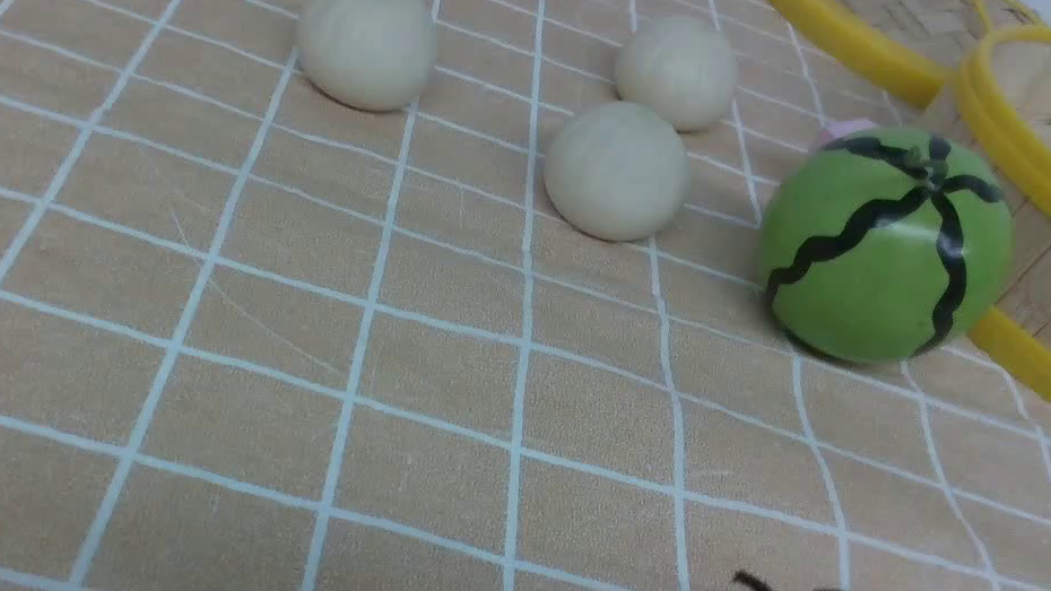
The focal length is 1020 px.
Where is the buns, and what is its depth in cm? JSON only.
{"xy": [366, 45], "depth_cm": 34.7}
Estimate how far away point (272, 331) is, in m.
0.280
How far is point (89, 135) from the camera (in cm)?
31.4
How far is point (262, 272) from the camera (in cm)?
29.5
